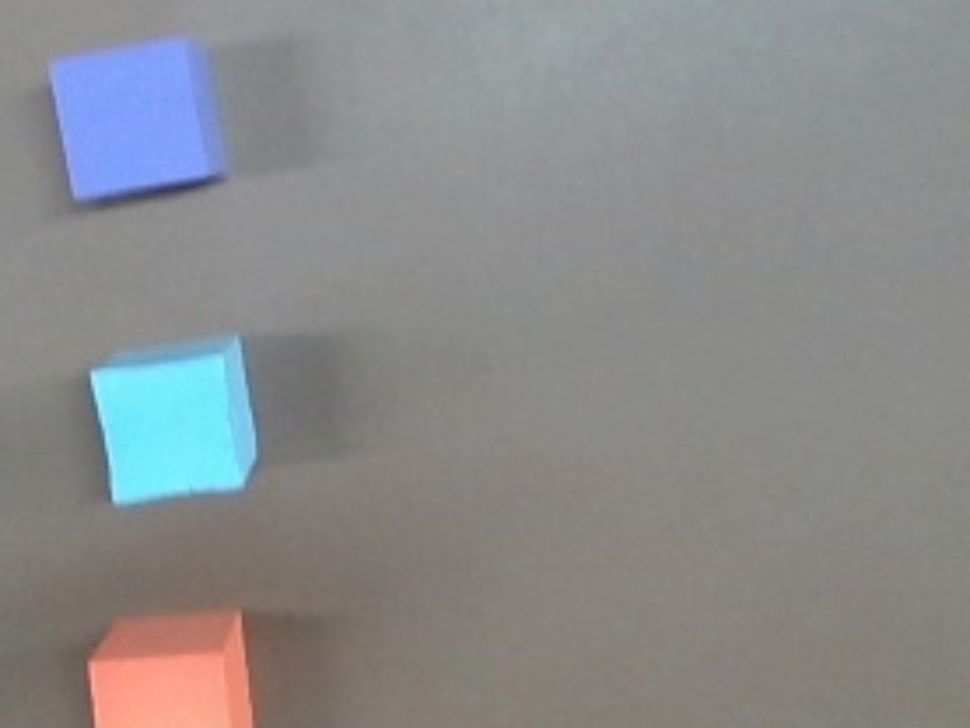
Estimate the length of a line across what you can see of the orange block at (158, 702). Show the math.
Physical size ≈ 6.9 cm
Edges: (91, 708), (245, 696)
Size in pixels = √((245 - 91)² + (708 - 696)²) = 154 px
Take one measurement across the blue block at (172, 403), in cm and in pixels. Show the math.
Physical size ≈ 6.4 cm
Edges: (164, 349), (187, 494)
Size in pixels = √((187 - 164)² + (494 - 349)²) = 147 px
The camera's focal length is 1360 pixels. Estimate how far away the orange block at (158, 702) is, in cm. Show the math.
Depth = focal length · physical size / size in pixels = 1360 · 6.9 / 154 = 60.9 cm
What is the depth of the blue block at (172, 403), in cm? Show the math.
Depth = focal length · physical size / size in pixels = 1360 · 6.4 / 147 = 59.2 cm
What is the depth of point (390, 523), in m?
0.650
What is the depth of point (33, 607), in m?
0.671
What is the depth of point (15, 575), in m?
0.670
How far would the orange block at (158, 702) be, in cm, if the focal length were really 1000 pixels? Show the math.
Depth = focal length · physical size / size in pixels = 1000 · 6.9 / 154 = 44.8 cm
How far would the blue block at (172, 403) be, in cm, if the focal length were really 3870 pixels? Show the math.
Depth = focal length · physical size / size in pixels = 3870 · 6.4 / 147 = 168.5 cm
